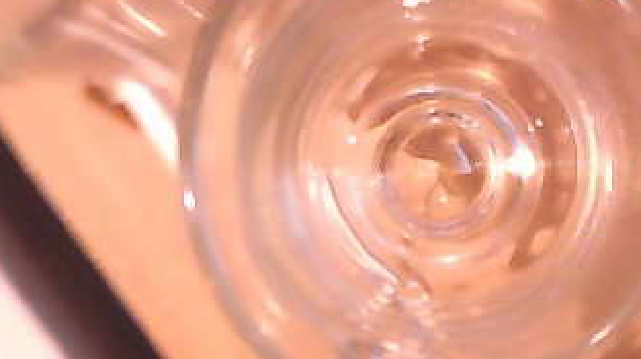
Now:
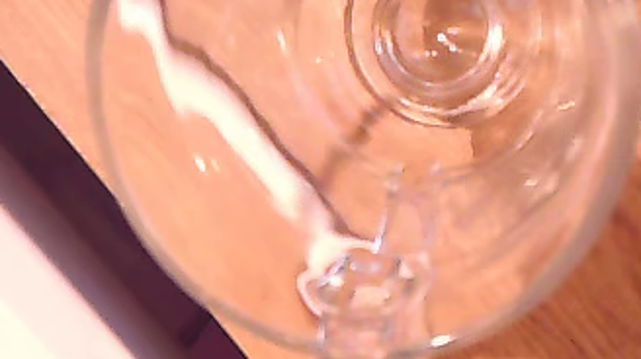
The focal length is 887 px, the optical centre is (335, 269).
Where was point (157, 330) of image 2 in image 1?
out of view
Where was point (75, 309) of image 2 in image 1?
out of view
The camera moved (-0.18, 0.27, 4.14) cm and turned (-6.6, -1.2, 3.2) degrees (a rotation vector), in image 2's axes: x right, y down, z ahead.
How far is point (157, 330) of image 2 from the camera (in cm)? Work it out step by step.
Same point in image 1: out of view, so can't triangulate
Depth ≈ 25.8 cm
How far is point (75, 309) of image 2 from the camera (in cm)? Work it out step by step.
Same point in image 1: out of view, so can't triangulate
Depth ≈ 25.1 cm
